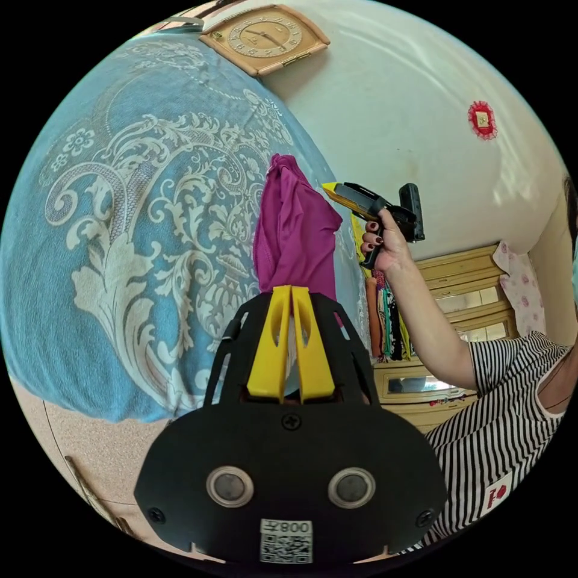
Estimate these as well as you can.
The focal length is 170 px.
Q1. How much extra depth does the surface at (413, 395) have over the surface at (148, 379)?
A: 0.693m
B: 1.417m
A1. B: 1.417m

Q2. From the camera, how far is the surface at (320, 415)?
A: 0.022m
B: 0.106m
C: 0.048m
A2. C: 0.048m

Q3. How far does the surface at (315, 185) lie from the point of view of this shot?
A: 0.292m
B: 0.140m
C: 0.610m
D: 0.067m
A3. C: 0.610m

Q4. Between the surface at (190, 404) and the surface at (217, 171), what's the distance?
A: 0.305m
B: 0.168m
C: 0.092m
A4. A: 0.305m

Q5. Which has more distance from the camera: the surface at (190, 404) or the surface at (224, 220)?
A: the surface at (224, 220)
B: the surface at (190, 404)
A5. A: the surface at (224, 220)

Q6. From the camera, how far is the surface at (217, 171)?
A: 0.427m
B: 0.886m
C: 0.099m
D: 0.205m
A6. D: 0.205m

